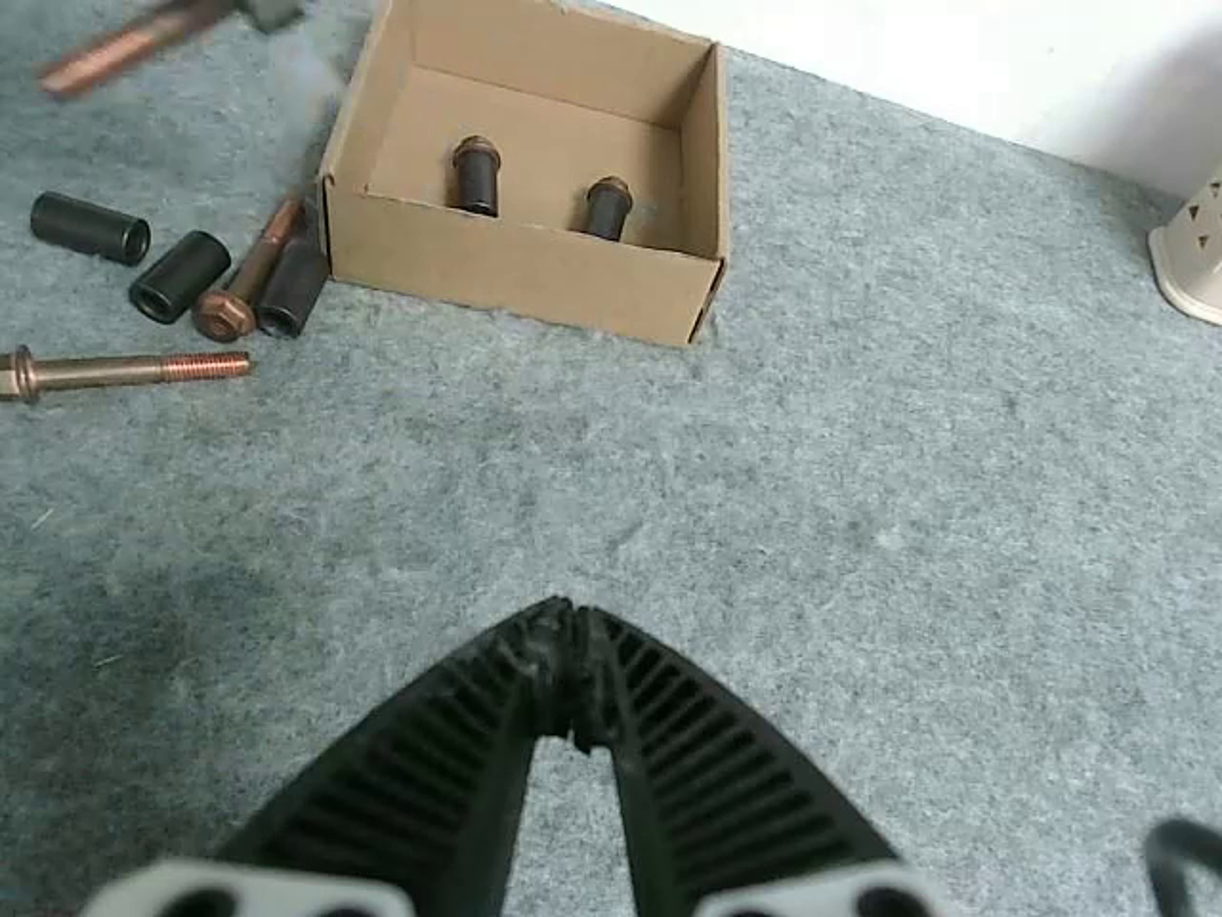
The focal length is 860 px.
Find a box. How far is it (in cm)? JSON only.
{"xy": [516, 266], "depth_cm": 33.0}
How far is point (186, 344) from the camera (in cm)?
30.7
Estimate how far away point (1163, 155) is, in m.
0.532
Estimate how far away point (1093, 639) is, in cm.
33.8
